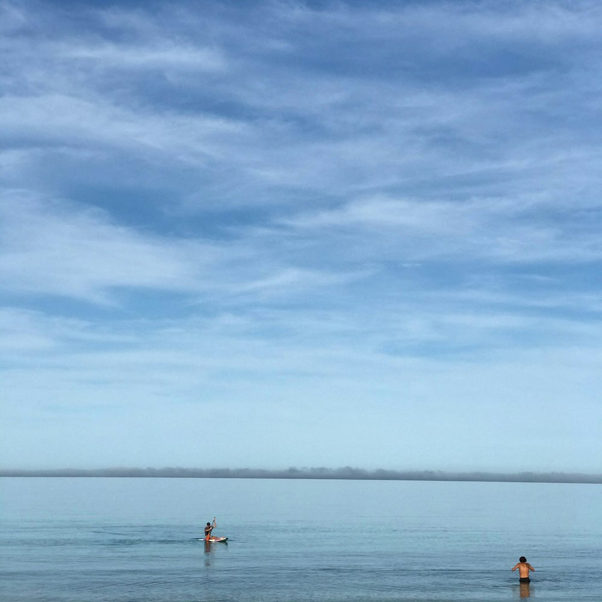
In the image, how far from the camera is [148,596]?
2100 inches

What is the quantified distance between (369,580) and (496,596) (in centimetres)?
1122

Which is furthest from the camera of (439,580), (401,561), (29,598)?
(401,561)

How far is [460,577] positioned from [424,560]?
1096 cm

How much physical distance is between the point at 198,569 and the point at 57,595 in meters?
17.9

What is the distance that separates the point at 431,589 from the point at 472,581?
6.26 m

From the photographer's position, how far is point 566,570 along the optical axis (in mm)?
69312

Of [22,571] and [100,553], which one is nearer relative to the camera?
[22,571]

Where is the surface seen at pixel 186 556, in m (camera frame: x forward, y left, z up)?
(78.69, 12.70, -28.31)

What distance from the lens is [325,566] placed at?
6994cm

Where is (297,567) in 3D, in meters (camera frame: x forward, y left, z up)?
(68.81, 0.32, -25.81)

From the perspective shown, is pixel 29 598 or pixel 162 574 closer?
pixel 29 598

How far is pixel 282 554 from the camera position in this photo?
78750mm

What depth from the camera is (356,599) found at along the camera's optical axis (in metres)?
52.8

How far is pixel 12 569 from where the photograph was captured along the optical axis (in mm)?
66188

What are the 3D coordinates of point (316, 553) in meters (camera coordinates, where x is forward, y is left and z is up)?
(79.62, -1.72, -28.31)

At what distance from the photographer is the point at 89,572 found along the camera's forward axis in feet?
214

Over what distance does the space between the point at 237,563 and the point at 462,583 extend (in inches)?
939

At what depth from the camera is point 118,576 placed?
2484 inches

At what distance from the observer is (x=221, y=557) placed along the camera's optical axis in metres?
77.8

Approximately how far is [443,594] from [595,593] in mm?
12034

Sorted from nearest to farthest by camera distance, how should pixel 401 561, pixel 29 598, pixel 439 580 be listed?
pixel 29 598 → pixel 439 580 → pixel 401 561

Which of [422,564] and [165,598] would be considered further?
[422,564]
